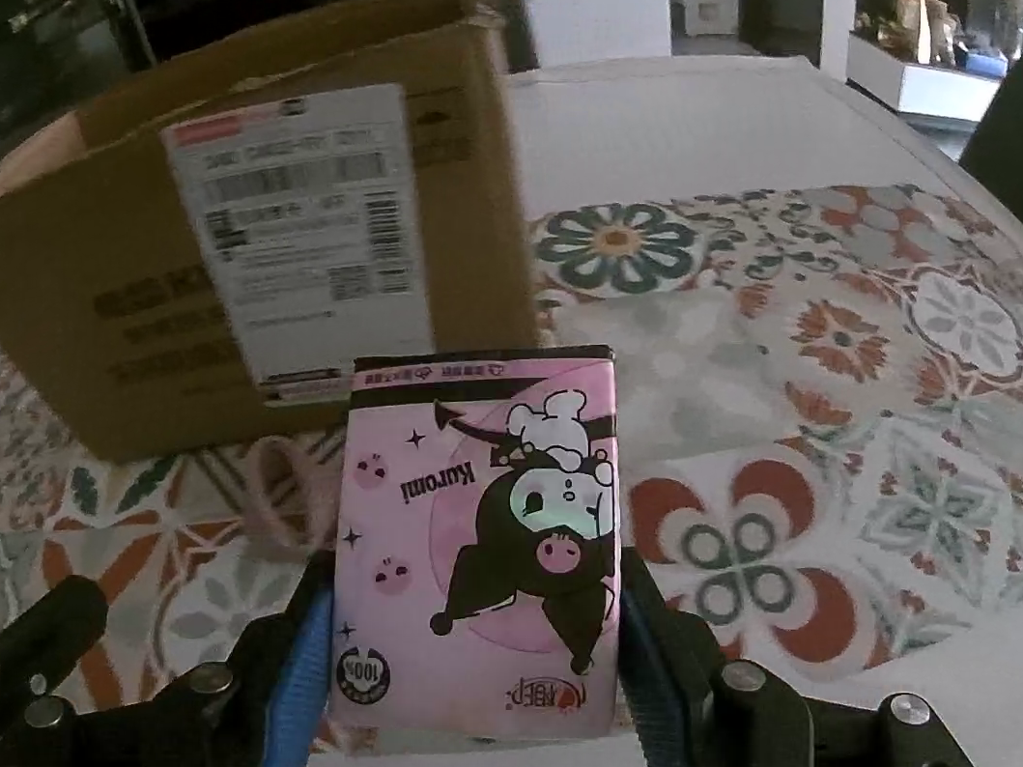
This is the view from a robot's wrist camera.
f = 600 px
Q1. Camera-to-brown cardboard box range (millimeters)? A rough figure will do. Leave out the unit.
A1. 174

Q2. 84 mm: is the pink tissue pack wider than that?
A2. nope

Q3. Let me check the distance from the brown cardboard box near <75, 252> to the pink tissue pack near <477, 540>. Give it in millimeters. A rough figure will do. Leave out the unit.
A3. 179

